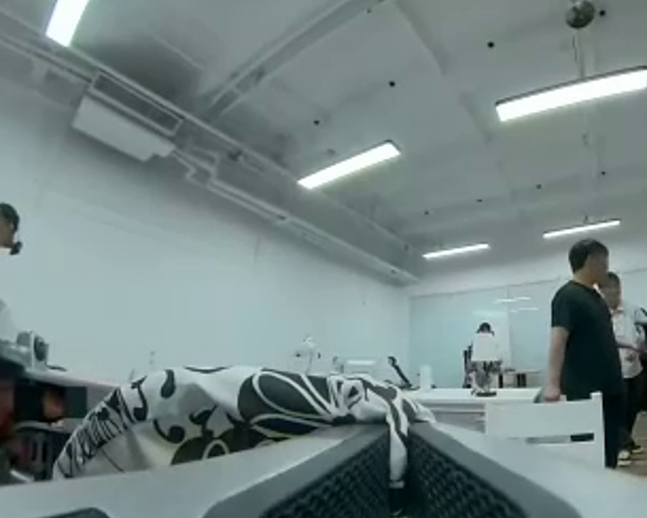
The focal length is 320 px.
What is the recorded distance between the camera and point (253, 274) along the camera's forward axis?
4.497m

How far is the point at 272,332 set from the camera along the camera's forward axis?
14.844ft

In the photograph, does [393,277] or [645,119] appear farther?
[393,277]

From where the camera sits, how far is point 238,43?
2.568 metres

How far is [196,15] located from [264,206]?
223.1 cm

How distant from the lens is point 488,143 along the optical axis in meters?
3.736

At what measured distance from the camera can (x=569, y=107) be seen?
2805 millimetres

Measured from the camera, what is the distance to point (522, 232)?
5.563 metres

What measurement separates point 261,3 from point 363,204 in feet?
12.913

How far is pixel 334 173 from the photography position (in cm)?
330.0

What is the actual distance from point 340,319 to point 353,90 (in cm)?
362.9

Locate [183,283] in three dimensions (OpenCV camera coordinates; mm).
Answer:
(-1667, 281, 3807)

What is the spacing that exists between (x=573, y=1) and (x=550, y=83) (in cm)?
159.2

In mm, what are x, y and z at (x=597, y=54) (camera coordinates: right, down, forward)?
(2534, -2076, 2063)

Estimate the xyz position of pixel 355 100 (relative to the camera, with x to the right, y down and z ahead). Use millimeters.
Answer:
(301, -1776, 3388)

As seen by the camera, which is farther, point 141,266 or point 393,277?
point 393,277

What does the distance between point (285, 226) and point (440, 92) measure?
2.707 metres

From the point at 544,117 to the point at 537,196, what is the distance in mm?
2047

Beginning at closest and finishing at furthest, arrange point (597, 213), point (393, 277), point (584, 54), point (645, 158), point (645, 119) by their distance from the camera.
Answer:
point (584, 54), point (645, 119), point (645, 158), point (597, 213), point (393, 277)

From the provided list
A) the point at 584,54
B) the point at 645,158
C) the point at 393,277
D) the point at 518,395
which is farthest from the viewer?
the point at 393,277

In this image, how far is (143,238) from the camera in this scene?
139.75 inches

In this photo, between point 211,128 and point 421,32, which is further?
point 211,128

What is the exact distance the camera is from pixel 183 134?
10.808 feet
